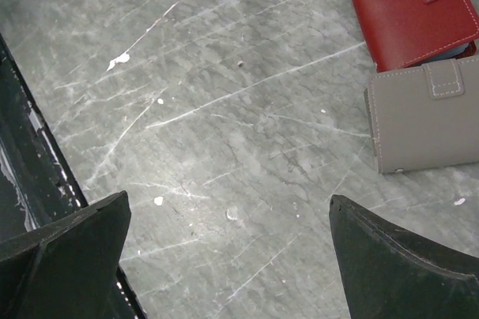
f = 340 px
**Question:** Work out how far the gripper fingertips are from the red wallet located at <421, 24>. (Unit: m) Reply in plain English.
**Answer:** Straight-line range from the fingertips to the red wallet located at <421, 24>: 0.224 m.

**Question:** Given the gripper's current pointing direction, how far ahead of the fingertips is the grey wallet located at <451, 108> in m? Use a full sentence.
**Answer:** The fingertips would draw level with the grey wallet located at <451, 108> after a forward move of 0.104 m.

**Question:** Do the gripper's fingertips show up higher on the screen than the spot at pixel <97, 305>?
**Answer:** Yes.

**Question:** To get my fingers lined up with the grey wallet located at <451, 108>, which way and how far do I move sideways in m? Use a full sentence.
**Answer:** Taken left-right from the claw, the grey wallet located at <451, 108> is located 0.157 m right.

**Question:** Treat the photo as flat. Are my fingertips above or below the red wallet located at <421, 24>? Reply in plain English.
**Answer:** The fingertips appear below the red wallet located at <421, 24> in the photo.

